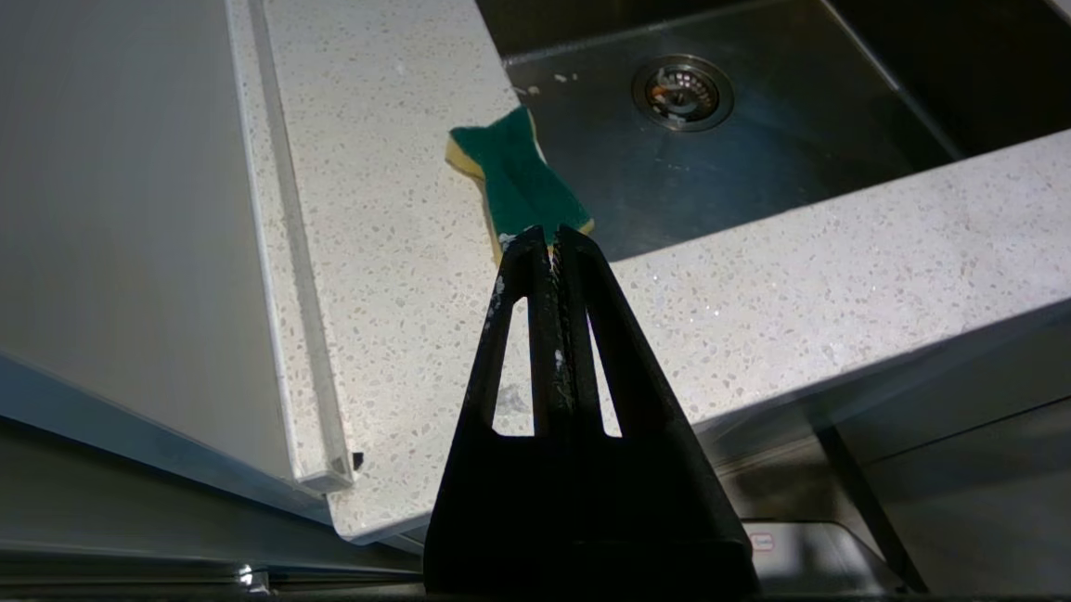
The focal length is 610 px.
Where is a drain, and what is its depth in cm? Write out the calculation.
Pixel: (680, 85)
Opposite edges: (633, 93), (731, 93)
Size in the image = 731 - 633 = 98 px
Actual size ≈ 11.2 cm
Distance from the camera = focal length · actual size / size in the image = 610 · 11.2 / 98 = 69.7 cm
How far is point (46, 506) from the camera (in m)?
0.160
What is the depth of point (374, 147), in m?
0.393
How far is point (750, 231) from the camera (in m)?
0.339
